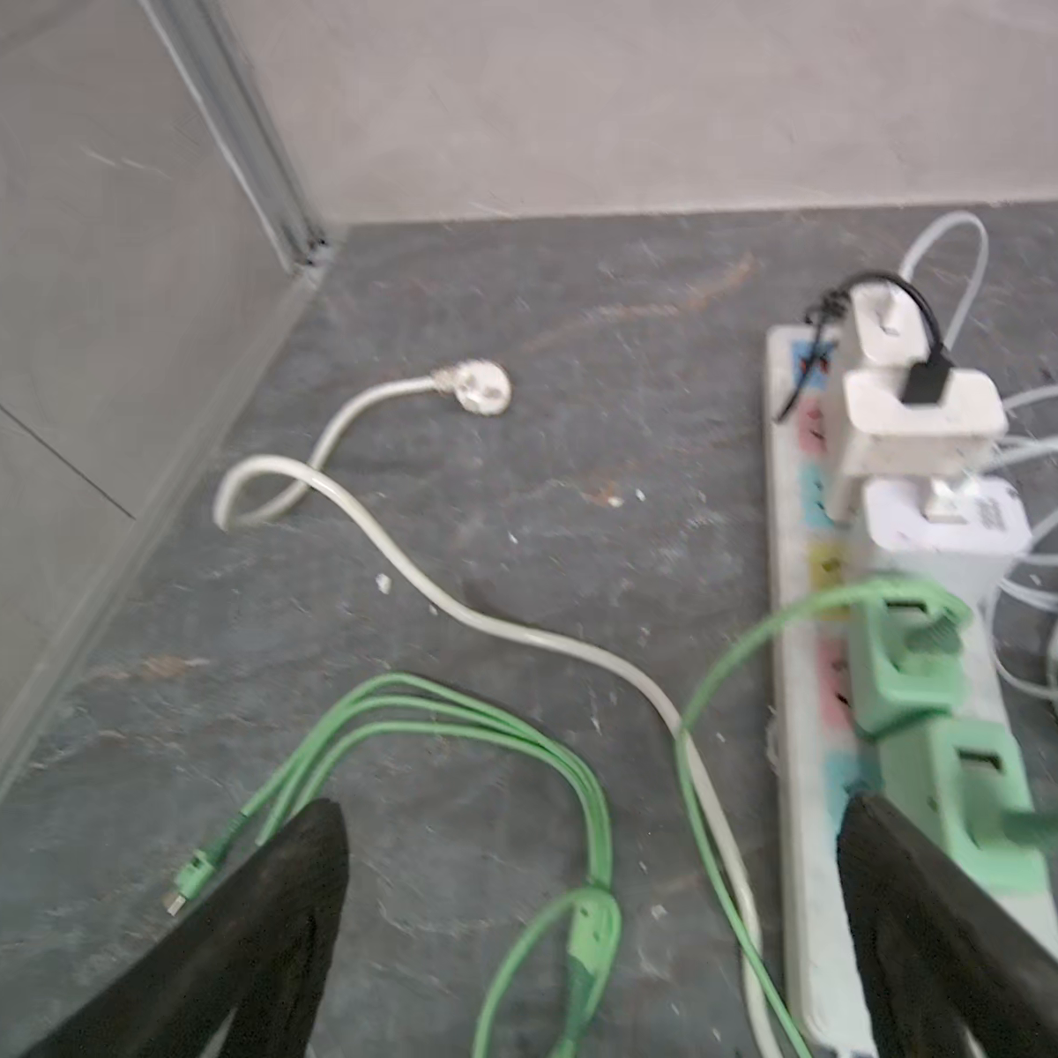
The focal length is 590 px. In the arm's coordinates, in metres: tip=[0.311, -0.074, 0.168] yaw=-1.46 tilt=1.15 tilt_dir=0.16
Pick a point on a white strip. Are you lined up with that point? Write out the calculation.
White strip: pixel (814, 897)
Going straight down, the gripper lands at: (634, 939)
Offset right in the image ≈ 0.059 m
Offset up in the image ≈ 0.007 m
Image right, in the arm's axes = (cos(yaw), sin(yaw)) = (cos(-1.46), sin(-1.46)) = (0.111, -0.994)
Image up, in the arm's axes = (-sin(yaw), cos(yaw)) = (0.994, 0.111)
Move = offset right · image right + offset up · image up = 0.059 · (0.111, -0.994) + 0.007 · (0.994, 0.111) = (0.014, -0.058) m
Goal = tip + move = (0.311, -0.074) + (0.014, -0.058) = (0.325, -0.132) m
Distance to move = √(0.014² + (-0.058)²) = 0.060 m
Lined up (within 0.02 m)? 0.060 ≥ 0.02, so no
